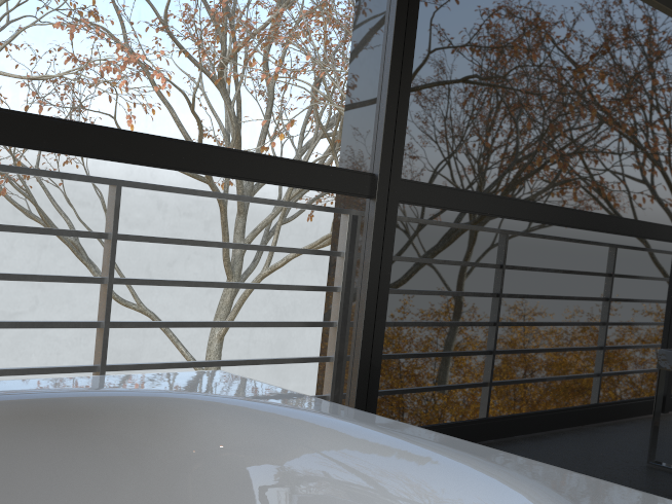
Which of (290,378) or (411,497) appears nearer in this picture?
(411,497)

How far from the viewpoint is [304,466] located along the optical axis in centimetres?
165

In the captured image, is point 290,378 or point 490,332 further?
point 290,378

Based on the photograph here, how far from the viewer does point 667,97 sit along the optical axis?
8.69 ft

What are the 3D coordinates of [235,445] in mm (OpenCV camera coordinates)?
(-191, 369, 1724)

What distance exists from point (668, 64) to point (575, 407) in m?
1.06

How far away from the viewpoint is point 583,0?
9.39 ft

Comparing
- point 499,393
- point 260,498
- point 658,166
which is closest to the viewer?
point 260,498

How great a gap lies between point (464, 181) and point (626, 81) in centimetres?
64

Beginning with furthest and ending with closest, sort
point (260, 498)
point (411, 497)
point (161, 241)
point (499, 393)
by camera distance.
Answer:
point (161, 241) → point (499, 393) → point (260, 498) → point (411, 497)

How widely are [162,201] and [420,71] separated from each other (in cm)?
165

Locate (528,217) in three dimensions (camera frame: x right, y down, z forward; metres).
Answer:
(0.62, -0.11, 2.95)

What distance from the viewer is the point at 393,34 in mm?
3324

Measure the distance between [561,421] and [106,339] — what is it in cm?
365

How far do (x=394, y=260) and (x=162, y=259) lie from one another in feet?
5.00

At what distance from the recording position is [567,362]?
2821 millimetres

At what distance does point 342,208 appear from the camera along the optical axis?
24.5ft

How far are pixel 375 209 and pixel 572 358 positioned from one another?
929 millimetres

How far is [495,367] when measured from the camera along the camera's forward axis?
301 cm

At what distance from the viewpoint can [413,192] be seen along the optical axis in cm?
330

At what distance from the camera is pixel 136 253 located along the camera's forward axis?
14.3 feet

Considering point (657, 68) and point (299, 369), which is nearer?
point (657, 68)

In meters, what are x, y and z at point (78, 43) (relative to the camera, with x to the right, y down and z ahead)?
(-1.18, -0.95, 4.24)
